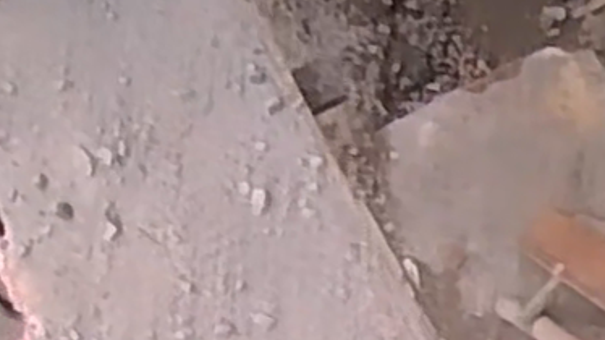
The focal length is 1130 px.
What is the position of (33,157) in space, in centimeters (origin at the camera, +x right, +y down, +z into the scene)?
(-27.4, -1.3, 115.2)

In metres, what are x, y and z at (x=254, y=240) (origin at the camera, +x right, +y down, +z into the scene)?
(-0.049, 0.072, 1.155)

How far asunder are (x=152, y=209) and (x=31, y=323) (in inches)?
6.42

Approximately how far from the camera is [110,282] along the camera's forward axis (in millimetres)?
1151

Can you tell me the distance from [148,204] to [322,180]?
0.180 m

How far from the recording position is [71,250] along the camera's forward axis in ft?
3.757

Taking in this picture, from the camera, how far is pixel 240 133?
3.824ft

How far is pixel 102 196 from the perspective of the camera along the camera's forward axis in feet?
3.773

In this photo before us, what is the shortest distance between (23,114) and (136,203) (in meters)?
0.147

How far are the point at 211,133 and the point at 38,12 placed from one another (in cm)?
21.4

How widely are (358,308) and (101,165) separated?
29.8 cm

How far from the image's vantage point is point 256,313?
3.762 feet

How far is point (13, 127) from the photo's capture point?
115.6cm

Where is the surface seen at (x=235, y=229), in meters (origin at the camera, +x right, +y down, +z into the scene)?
(-0.068, 0.060, 1.155)

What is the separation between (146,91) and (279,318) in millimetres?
269

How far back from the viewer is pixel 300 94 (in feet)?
3.830

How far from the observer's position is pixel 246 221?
1155 mm

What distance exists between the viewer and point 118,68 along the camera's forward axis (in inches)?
45.77
